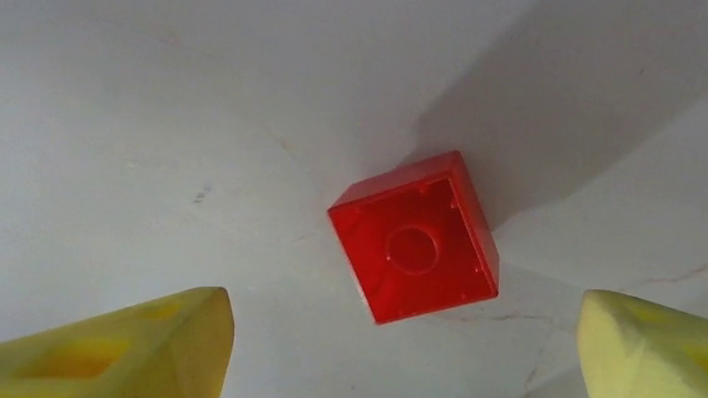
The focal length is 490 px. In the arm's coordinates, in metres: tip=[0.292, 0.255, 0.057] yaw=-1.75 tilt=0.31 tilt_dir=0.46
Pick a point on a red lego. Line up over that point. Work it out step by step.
Red lego: at (410, 224)
Going straight down, the gripper lands at: (422, 261)
Offset right in the picture ≈ -0.004 m
Offset up in the picture ≈ 0.008 m
Picture right, in the arm's axes = (cos(yaw), sin(yaw)) = (cos(-1.75), sin(-1.75)) = (-0.178, -0.984)
Picture up, in the arm's axes = (-sin(yaw), cos(yaw)) = (0.984, -0.178)
Move = offset right × picture right + offset up × picture up = -0.004 × (-0.178, -0.984) + 0.008 × (0.984, -0.178) = (0.009, 0.003) m
New position = tip + move = (0.292, 0.255) + (0.009, 0.003) = (0.301, 0.258) m
Distance to move = √(0.009² + 0.003²) = 0.009 m
Already lined up (within 0.02 m)? 0.009 < 0.02, so yes
